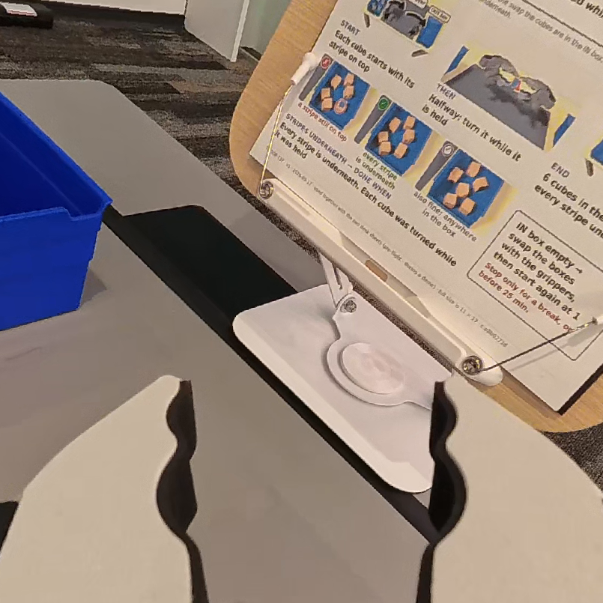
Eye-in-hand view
Along the viewing direction, how far away is the point at (79, 343), in inches? Number only.
18.2

Along the viewing direction, how far away is the white stand near (378, 378), in inches? Number only.
20.8

Along the viewing direction, how far away is the point at (544, 453), in inches? Number only.
3.9

Along the viewing direction, how far away is the point at (436, 76), in inches? Number only.
15.6

Along the viewing direction, how far away is the point at (170, 404), in inches? Number only.
4.5

Along the viewing direction, how far away is the point at (404, 476), in inches? Number only.
17.9

Where along the depth axis is the point at (502, 195), counting from the camera, in inches? Number only.
14.5

